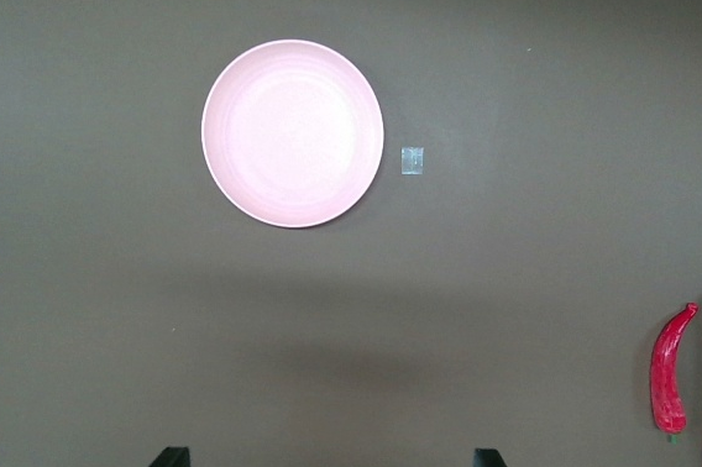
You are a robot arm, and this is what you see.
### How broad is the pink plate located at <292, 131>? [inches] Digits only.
7.7

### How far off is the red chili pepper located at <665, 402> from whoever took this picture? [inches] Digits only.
22.5

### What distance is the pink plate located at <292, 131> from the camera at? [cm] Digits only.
53.7

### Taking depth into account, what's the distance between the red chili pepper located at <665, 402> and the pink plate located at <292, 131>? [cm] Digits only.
54.4

